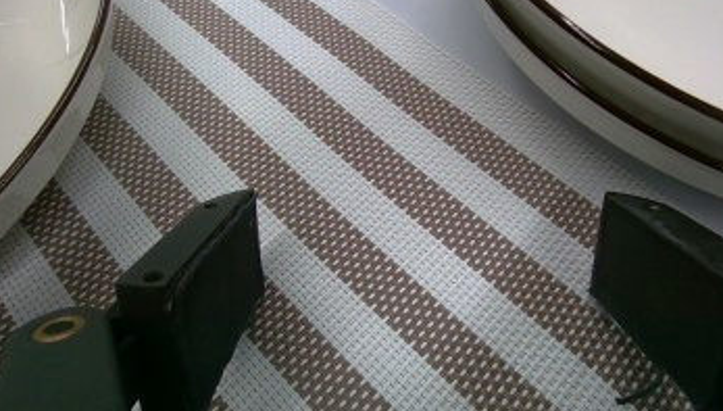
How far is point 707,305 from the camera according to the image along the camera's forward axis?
0.192 ft

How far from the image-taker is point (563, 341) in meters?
0.10

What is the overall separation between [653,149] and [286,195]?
0.08 meters

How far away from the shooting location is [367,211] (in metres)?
0.11

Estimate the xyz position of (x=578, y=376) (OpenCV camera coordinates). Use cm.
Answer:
(4.5, 3.5, 9.1)

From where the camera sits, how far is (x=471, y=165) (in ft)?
0.38

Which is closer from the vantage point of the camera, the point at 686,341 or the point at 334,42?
the point at 686,341

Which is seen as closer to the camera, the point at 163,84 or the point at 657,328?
the point at 657,328

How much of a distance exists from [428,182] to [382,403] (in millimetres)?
52

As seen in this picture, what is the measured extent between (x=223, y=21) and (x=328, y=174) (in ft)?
0.22

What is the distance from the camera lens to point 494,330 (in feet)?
0.32

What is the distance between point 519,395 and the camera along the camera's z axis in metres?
0.09

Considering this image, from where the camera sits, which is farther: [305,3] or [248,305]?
[305,3]

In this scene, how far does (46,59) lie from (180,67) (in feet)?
0.11

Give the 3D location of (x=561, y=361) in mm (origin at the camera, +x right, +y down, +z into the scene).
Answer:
(42, 33, 93)

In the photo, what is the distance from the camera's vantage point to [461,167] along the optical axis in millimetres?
115

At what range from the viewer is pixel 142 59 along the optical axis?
0.14 meters
